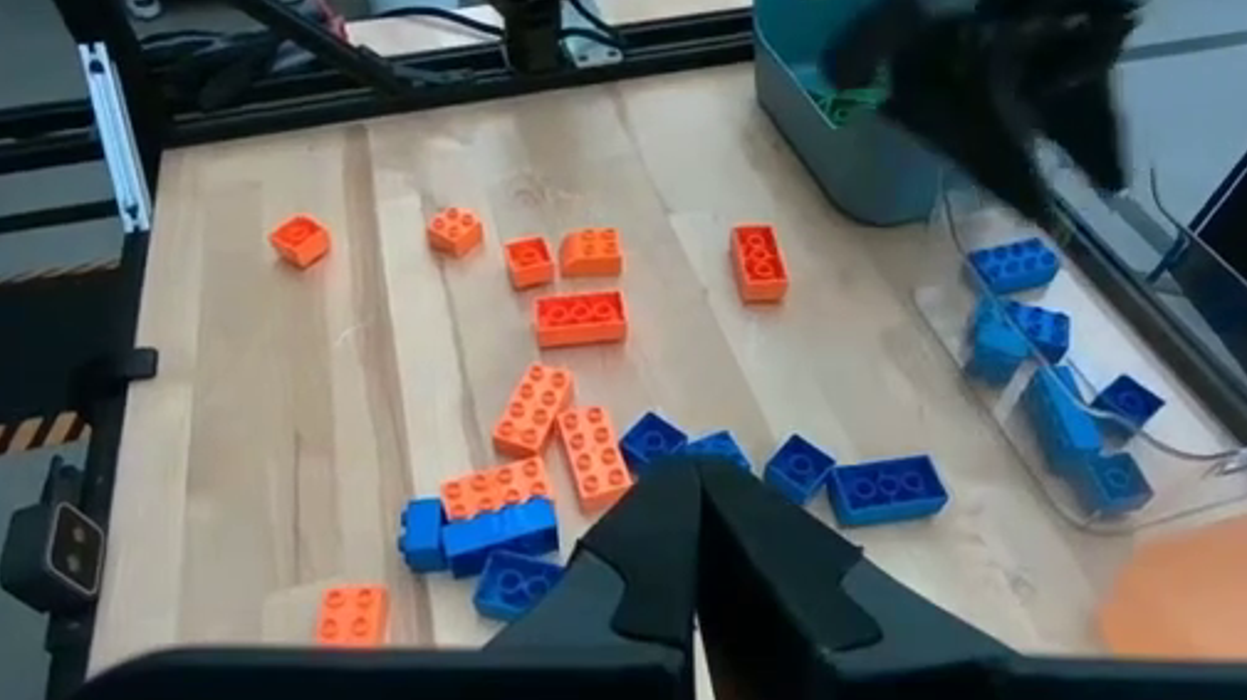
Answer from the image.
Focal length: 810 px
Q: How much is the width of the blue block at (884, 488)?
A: I'd estimate 3.7 cm.
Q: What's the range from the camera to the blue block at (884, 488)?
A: About 48.4 cm from the camera.
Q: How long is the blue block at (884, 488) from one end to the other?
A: Roughly 6.8 cm at its longest.
